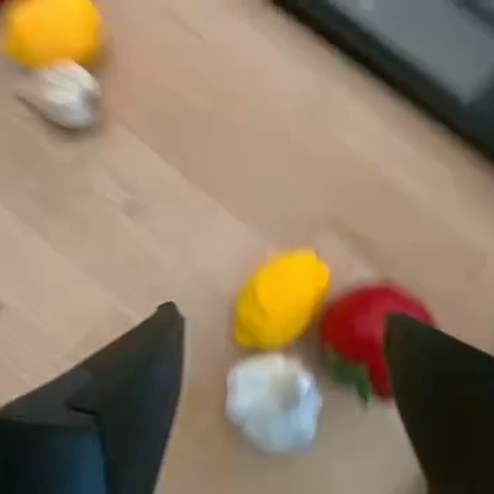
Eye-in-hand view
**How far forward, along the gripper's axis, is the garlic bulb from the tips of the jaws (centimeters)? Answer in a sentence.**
The fingertips would draw even with the garlic bulb after a forward move of 9.9 cm.

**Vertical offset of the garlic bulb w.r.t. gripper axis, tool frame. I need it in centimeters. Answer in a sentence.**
For the arm to point straight at the garlic bulb, its up/down shift in the gripper's own frame is 10.5 cm down.

